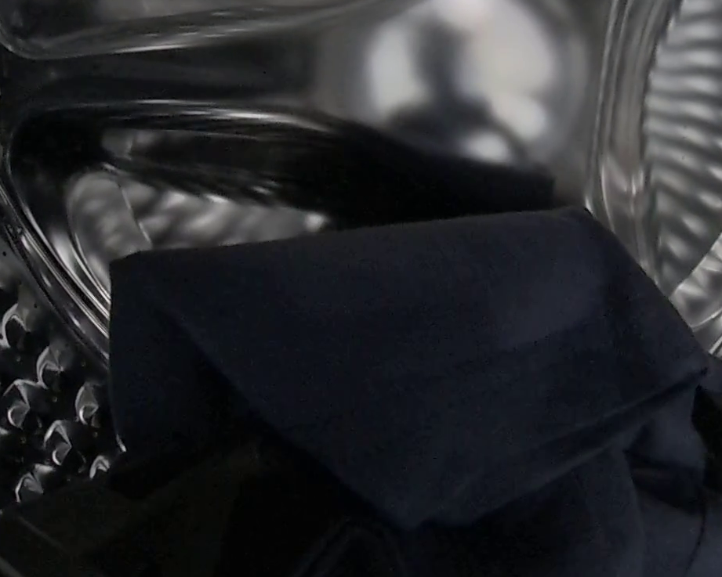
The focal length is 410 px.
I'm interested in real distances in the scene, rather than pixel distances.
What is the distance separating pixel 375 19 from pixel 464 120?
0.05m

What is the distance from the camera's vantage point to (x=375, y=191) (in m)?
0.16

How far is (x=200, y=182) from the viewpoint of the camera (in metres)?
0.18

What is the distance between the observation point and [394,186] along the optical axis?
0.523 feet

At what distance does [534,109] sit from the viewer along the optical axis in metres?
0.13

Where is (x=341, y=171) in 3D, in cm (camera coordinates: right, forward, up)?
(-0.9, 16.1, 4.6)

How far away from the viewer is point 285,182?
0.558ft

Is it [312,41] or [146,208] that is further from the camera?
[146,208]

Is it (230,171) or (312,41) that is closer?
(312,41)

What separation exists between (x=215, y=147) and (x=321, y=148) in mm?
47

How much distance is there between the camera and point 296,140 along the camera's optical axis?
159 millimetres

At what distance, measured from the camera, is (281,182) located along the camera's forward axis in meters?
0.17

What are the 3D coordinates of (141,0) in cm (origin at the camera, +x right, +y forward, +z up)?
(-9.9, 13.9, 10.8)

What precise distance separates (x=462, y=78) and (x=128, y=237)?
0.18 metres

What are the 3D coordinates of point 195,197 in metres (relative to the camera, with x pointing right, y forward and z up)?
(-0.077, 0.186, 0.038)

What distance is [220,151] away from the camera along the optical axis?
16.9cm

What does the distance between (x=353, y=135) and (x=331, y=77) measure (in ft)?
0.08

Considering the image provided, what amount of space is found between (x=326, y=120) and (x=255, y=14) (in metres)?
0.05

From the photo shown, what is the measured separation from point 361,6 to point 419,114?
0.05m

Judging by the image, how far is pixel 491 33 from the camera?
0.398 ft
